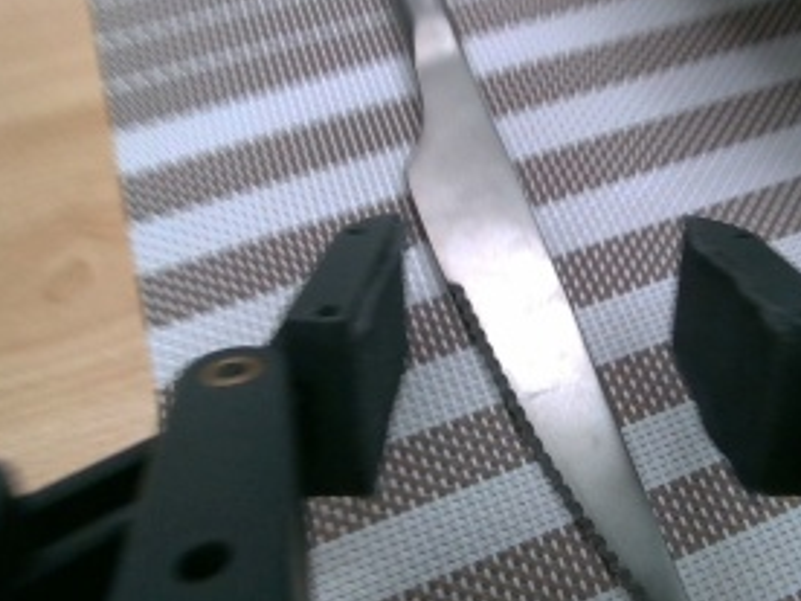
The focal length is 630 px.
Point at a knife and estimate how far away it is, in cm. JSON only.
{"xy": [468, 198], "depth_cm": 12.4}
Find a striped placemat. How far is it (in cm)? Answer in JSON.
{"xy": [692, 100], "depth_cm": 13.7}
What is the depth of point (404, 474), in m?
0.106
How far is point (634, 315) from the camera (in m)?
0.118
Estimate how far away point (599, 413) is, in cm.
10.9
